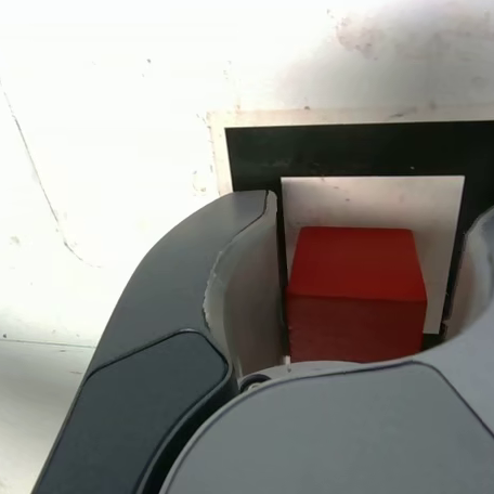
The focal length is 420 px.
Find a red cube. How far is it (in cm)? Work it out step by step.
Position in the image: (356, 290)
Opposite edges: (286, 295), (425, 295)
Apparent size = 425 − 286 = 139 px
Actual size ≈ 3.9 cm
Depth = focal length × actual size ÷ apparent size = 420 × 3.9 ÷ 139 = 11.8 cm
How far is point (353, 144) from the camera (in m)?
0.139
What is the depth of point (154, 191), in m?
0.160
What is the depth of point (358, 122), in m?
0.135
